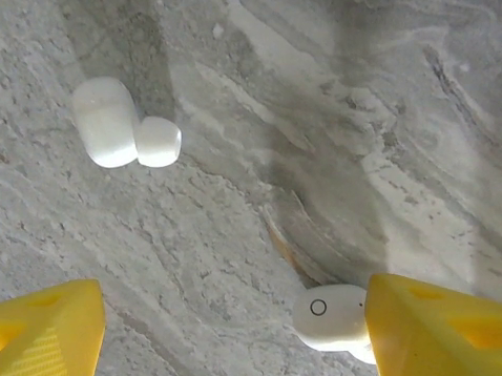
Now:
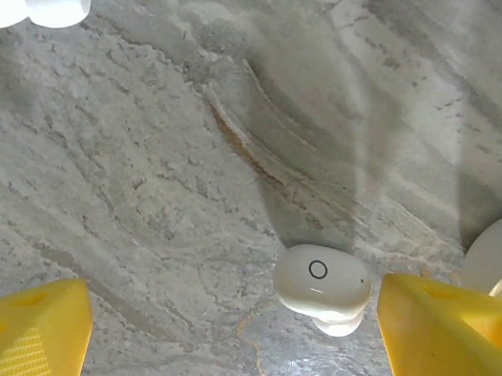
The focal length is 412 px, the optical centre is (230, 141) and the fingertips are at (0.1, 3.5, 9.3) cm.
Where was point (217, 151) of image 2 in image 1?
[269, 256]
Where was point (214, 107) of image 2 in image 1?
[268, 223]
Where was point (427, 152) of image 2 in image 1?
[445, 271]
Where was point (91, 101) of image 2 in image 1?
[174, 211]
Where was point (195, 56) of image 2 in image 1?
[255, 185]
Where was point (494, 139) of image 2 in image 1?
out of view
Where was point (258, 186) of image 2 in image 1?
[301, 285]
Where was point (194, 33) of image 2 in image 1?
[255, 169]
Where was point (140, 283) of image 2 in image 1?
[200, 353]
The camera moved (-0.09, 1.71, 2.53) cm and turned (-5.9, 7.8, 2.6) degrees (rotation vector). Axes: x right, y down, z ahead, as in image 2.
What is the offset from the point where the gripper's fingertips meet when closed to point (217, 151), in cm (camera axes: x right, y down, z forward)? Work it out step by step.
Same point in image 1: (269, 256)
Lens distortion: small
Without the rotation = (269, 256) rotated by (5.9, -7.8, -2.6) degrees = (217, 210)
Shift in y = 210 - 151 = 59 px
Pixels from centre = 210 - 141 = 69 px
Depth = (focal length × move down - pixels from centre × move ahead) / shift = (412 × 1.71 - 69 × 2.53) / 59 = (704.52 - 174.57) / 59 = 529.95 / 59 = 9.0 cm
Right of the camera = (x - centre x) × depth / focal length = (217 - 230) × 9.0 / 412 = -0.3 cm
Down from the camera = (y - centre y) × depth / focal length = (151 - 141) × 9.0 / 412 = 0.2 cm
Offset = (right, down, depth) - fingertips = (-0.3, 0.2, 9.0) - (0.1, 3.5, 9.3) = (-0.4, -3.3, -0.3) cm
Between the fingers? no
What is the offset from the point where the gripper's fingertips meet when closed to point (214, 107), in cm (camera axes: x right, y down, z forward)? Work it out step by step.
Same point in image 1: (268, 223)
Lens distortion: small
Without the rotation = (268, 223) rotated by (5.9, -7.8, -2.6) degrees = (214, 179)
Shift in y = 179 - 107 = 72 px
Pixels from centre = 179 - 141 = 38 px
Depth = (focal length × move down - pixels from centre × move ahead) / shift = (412 × 1.71 - 38 × 2.53) / 72 = (704.52 - 96.14) / 72 = 608.38 / 72 = 8.4 cm
Right of the camera = (x - centre x) × depth / focal length = (214 - 230) × 8.4 / 412 = -0.3 cm
Down from the camera = (y - centre y) × depth / focal length = (107 - 141) × 8.4 / 412 = -0.7 cm
Offset = (right, down, depth) - fingertips = (-0.3, -0.7, 8.4) - (0.1, 3.5, 9.3) = (-0.4, -4.2, -0.9) cm
Between the fingers? no
